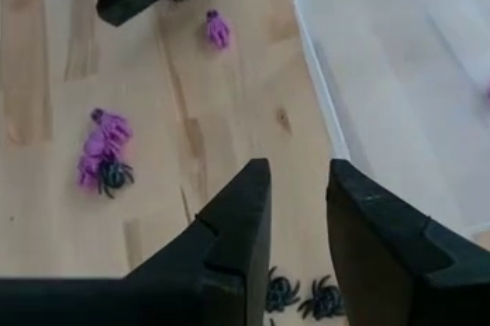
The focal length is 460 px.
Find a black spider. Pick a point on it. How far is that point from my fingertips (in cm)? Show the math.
Where the fingertips would meet: pixel (305, 189), depth ≈ 10.9 cm
Black spider: pixel (324, 305), depth ≈ 27.7 cm
Forward = object depth - fingertip depth = 27.7 - 10.9 = 16.8 cm
Right of the fingertips ≈ 2.8 cm
Down from the fingertips ≈ 9.9 cm
Straight-line distance = √(forward² + right² + down²) = √(16.8² + 2.8² + 9.9²) = 19.7 cm
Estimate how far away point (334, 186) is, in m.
0.10
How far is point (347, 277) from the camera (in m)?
0.09
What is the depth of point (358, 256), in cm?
8.3
